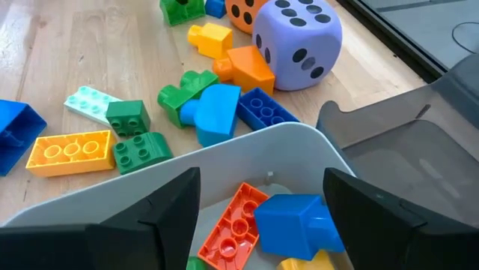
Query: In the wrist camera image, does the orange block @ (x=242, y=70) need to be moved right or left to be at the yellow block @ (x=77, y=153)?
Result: left
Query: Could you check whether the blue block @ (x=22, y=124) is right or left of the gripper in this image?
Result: left
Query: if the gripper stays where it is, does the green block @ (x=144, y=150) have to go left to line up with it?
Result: no
